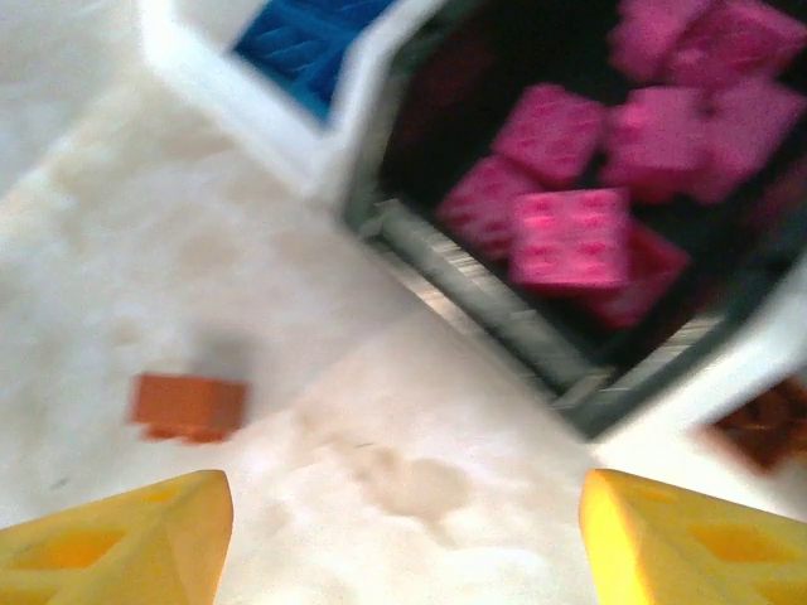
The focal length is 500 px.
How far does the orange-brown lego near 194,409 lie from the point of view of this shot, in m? I'd estimate 0.178 meters.
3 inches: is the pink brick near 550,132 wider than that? No
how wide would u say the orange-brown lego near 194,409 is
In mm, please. About 24 millimeters.
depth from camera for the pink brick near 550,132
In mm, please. Estimated at 191 millimeters.
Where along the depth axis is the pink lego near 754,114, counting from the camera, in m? It's 0.169 meters away.
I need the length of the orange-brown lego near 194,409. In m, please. It measures roughly 0.039 meters.
